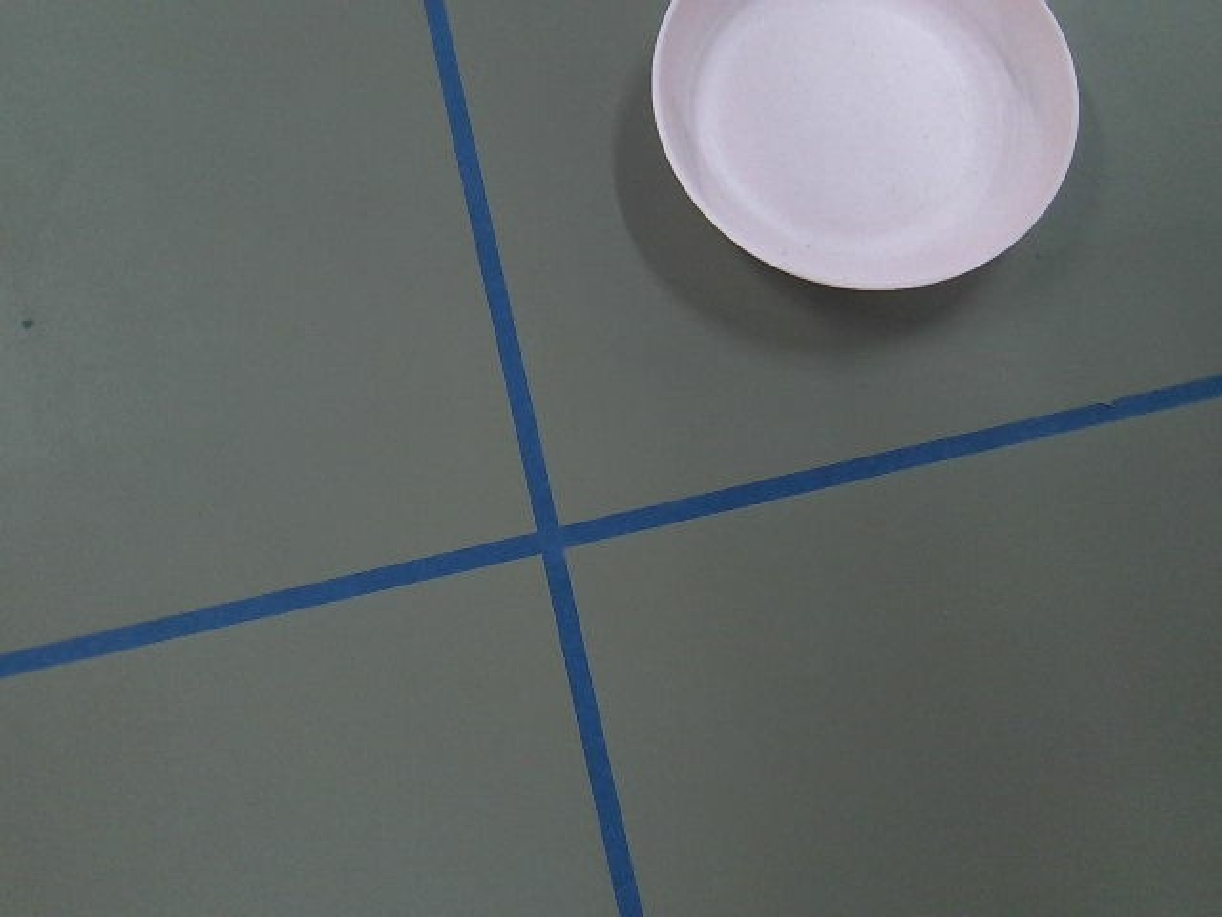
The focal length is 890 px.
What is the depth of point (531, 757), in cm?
39.0
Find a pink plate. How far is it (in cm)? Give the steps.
Position in the image: (875, 144)
Opposite edges: (665, 145), (1074, 145)
Size in pixels = 1074 − 665 = 409 px
Real size ≈ 19.0 cm
Depth = focal length × real size ÷ size in pixels = 890 × 19.0 ÷ 409 = 41.3 cm
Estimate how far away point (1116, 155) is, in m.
0.439
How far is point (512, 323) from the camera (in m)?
0.421
